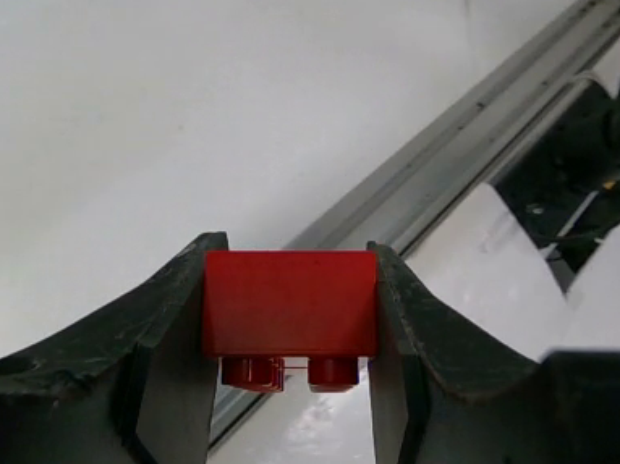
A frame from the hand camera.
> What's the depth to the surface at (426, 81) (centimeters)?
about 54.1 centimeters
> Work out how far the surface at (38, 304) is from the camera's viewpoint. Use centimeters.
about 37.3 centimeters
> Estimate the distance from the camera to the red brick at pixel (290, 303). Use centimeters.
about 11.7 centimeters
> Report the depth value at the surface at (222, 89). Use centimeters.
about 45.2 centimeters
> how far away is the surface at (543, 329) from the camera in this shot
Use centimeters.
about 53.6 centimeters
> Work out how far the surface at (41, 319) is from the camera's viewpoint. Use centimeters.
about 37.2 centimeters
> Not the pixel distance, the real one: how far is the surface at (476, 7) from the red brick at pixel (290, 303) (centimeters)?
about 54.7 centimeters
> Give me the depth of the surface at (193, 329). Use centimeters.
about 11.3 centimeters
